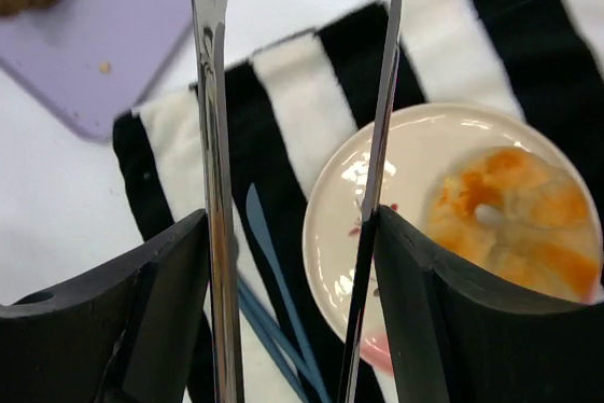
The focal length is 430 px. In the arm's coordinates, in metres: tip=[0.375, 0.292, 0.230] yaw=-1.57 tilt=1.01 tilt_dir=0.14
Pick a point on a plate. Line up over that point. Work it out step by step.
Plate: pixel (431, 135)
Going straight down, the gripper lands at: (355, 211)
Offset right in the picture ≈ 0.059 m
Offset up in the picture ≈ 0.055 m
Picture right, in the arm's axes = (cos(yaw), sin(yaw)) = (cos(-1.57), sin(-1.57)) = (0.001, -1.000)
Picture up, in the arm's axes = (-sin(yaw), cos(yaw)) = (1.000, 0.001)
Move = offset right * picture right + offset up * picture up = 0.059 * (0.001, -1.000) + 0.055 * (1.000, 0.001) = (0.055, -0.059) m
Goal = tip + move = (0.375, 0.292) + (0.055, -0.059) = (0.430, 0.233) m
Distance to move = sqrt(0.055^2 + (-0.059)^2) = 0.081 m
Lined up to begin with (within 0.02 m)? 0.081 >= 0.02, so no
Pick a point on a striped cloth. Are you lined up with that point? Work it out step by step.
Striped cloth: pixel (532, 27)
Going straight down, the gripper lands at: (355, 211)
Offset right in the picture ≈ 0.134 m
Offset up in the picture ≈ 0.131 m
Picture right, in the arm's axes = (cos(yaw), sin(yaw)) = (cos(-1.57), sin(-1.57)) = (0.001, -1.000)
Picture up, in the arm's axes = (-sin(yaw), cos(yaw)) = (1.000, 0.001)
Move = offset right * picture right + offset up * picture up = 0.134 * (0.001, -1.000) + 0.131 * (1.000, 0.001) = (0.131, -0.134) m
Goal = tip + move = (0.375, 0.292) + (0.131, -0.134) = (0.506, 0.158) m
Distance to move = sqrt(0.131^2 + (-0.134)^2) = 0.187 m
Lined up (within 0.02 m)? 0.187 >= 0.02, so no
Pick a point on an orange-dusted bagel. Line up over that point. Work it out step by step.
Orange-dusted bagel: pixel (544, 247)
Going straight down, the gripper lands at: (355, 211)
Offset right in the picture ≈ 0.120 m
Offset up in the picture ≈ -0.024 m
Picture right, in the arm's axes = (cos(yaw), sin(yaw)) = (cos(-1.57), sin(-1.57)) = (0.001, -1.000)
Picture up, in the arm's axes = (-sin(yaw), cos(yaw)) = (1.000, 0.001)
Move = offset right * picture right + offset up * picture up = 0.120 * (0.001, -1.000) + (-0.024) * (1.000, 0.001) = (-0.024, -0.120) m
Goal = tip + move = (0.375, 0.292) + (-0.024, -0.120) = (0.351, 0.172) m
Distance to move = sqrt((-0.024)^2 + (-0.120)^2) = 0.122 m
Lined up to begin with (within 0.02 m)? 0.122 >= 0.02, so no
